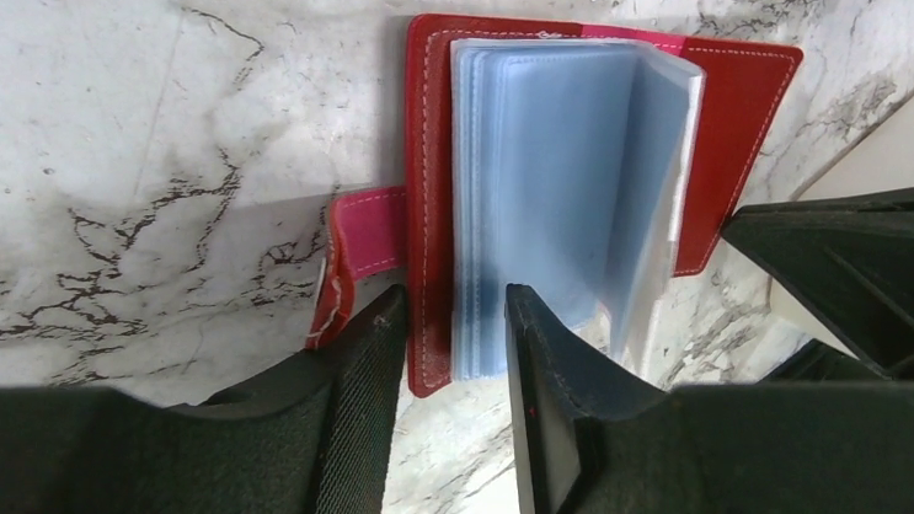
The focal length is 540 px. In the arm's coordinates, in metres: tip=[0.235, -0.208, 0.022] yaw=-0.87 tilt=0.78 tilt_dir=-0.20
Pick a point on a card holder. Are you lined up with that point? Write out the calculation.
Card holder: pixel (743, 100)
Where the gripper would land if it went straight down: (456, 295)
Offset right in the picture: about 0.120 m
Offset up in the picture: about 0.043 m
Picture right, in the arm's axes = (cos(yaw), sin(yaw)) = (cos(-0.87), sin(-0.87)) = (0.645, -0.764)
Picture up, in the arm's axes = (-sin(yaw), cos(yaw)) = (0.764, 0.645)
Move = offset right * picture right + offset up * picture up = 0.120 * (0.645, -0.764) + 0.043 * (0.764, 0.645) = (0.110, -0.064) m
Goal = tip + move = (0.235, -0.208) + (0.110, -0.064) = (0.345, -0.272) m
Distance to move = sqrt(0.110^2 + (-0.064)^2) = 0.127 m
Lined up (within 0.02 m)? 0.127 >= 0.02, so no
